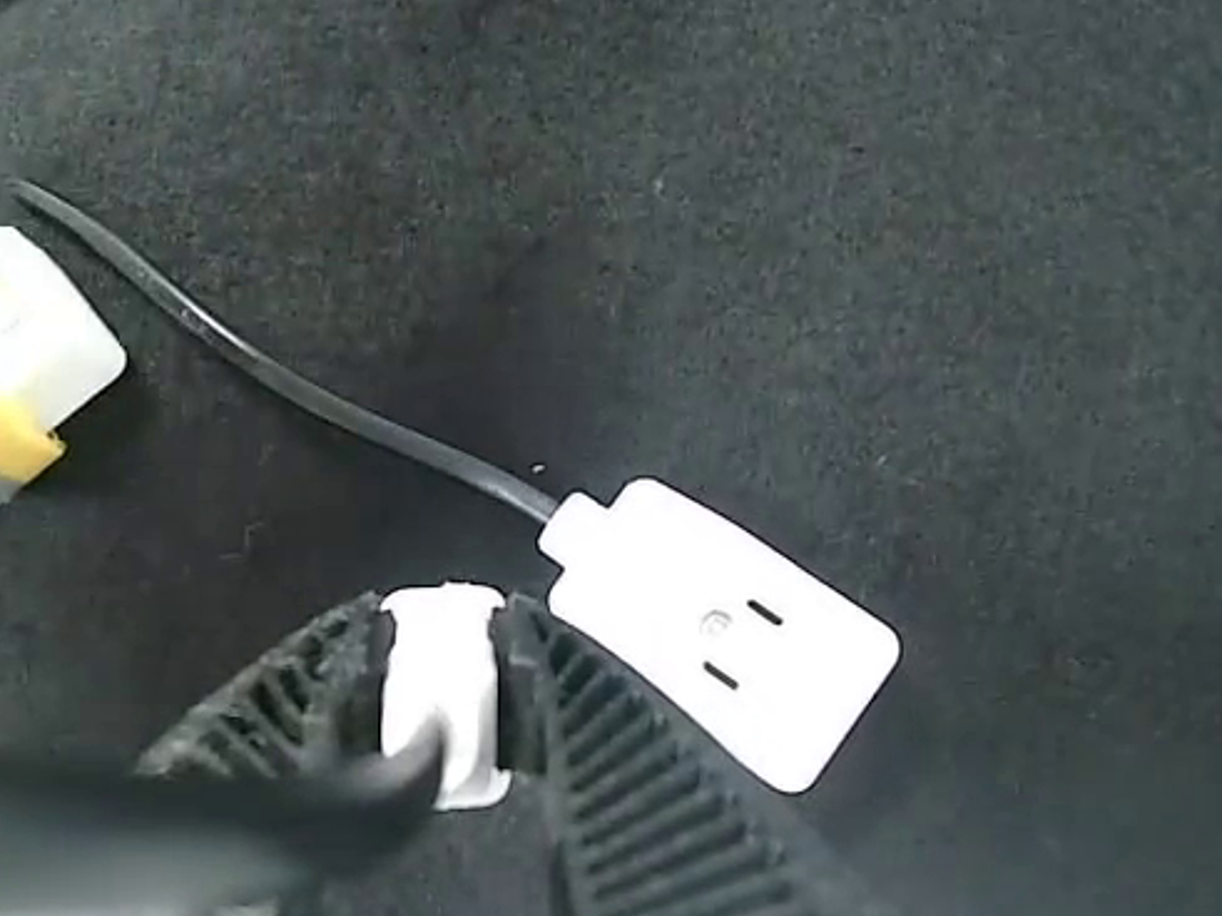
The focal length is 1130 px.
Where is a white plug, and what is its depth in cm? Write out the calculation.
Pixel: (775, 660)
Opposite edges: (555, 518), (855, 723)
Span in the image = sqrt((855 - 555)^2 + (723 - 518)^2) = 363 px
True span ≈ 5.5 cm
Distance = focal length * true span / span in the image = 1130 * 5.5 / 363 = 17.1 cm
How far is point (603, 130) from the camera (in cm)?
21.0
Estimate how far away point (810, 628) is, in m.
0.170
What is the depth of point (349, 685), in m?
0.115
